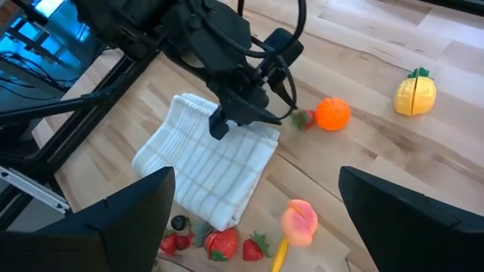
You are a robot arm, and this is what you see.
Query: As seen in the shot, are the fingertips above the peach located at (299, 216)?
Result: Yes.
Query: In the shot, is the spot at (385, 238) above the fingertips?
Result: No.
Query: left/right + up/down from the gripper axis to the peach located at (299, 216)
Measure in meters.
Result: The in-plane displacement from the gripper axis to the peach located at (299, 216) amounts to 0.068 m right and 0.163 m down.
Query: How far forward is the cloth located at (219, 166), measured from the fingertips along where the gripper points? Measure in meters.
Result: 0.270 m more.
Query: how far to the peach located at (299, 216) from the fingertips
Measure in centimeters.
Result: Something like 24.9 cm.
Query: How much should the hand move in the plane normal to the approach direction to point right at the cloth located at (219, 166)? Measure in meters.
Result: It's 0.046 m left and 0.138 m down in the gripper's frame.
